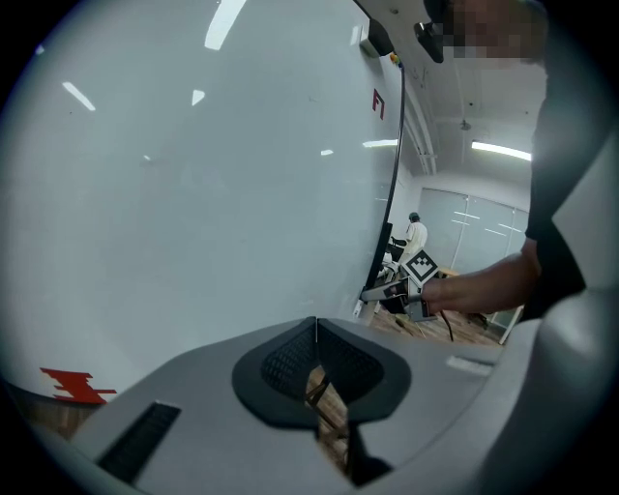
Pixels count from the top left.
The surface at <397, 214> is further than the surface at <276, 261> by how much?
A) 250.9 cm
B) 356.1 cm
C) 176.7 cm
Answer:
A
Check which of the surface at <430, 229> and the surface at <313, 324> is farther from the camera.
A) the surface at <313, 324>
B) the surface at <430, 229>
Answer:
B
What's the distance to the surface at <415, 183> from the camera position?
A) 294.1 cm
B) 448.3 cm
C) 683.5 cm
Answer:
A
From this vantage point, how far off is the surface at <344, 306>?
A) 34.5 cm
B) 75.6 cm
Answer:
A
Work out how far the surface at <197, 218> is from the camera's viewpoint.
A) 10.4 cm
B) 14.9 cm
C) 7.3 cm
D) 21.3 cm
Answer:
A
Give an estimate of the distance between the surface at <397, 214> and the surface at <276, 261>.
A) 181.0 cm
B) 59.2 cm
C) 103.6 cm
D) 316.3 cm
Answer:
D
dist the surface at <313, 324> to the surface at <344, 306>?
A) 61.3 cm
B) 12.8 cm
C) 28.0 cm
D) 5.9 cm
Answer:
C
